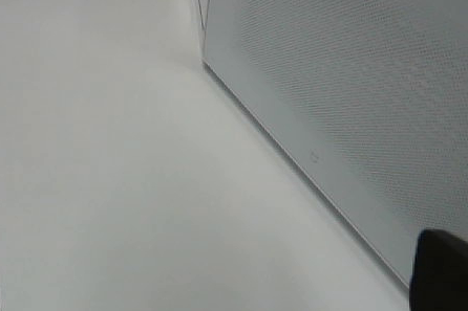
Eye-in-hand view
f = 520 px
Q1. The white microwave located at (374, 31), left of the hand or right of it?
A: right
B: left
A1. A

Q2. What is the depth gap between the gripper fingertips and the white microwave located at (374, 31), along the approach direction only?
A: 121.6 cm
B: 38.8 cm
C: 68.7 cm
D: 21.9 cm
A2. D

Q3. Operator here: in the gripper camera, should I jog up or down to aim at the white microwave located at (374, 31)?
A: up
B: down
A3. A

